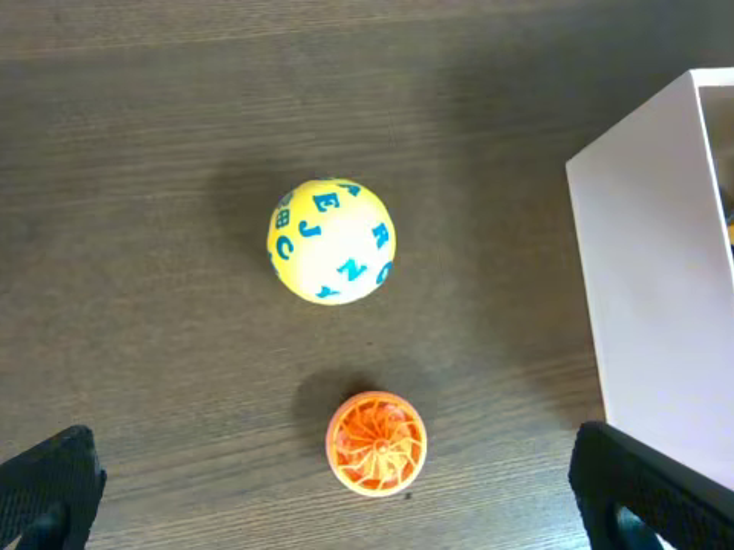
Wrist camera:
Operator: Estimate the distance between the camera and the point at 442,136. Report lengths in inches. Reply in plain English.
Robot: The depth of the point at 442,136 is 12.6 in.
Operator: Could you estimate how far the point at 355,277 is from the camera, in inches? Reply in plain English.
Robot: From the viewpoint of this photo, the point at 355,277 is 9.4 in away.
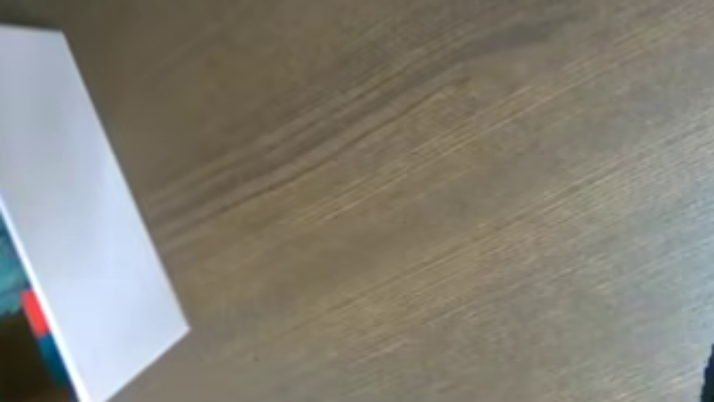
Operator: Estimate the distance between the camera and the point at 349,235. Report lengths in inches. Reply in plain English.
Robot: The depth of the point at 349,235 is 14.7 in.
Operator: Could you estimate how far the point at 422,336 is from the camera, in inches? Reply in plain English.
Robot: From the viewpoint of this photo, the point at 422,336 is 14.8 in away.
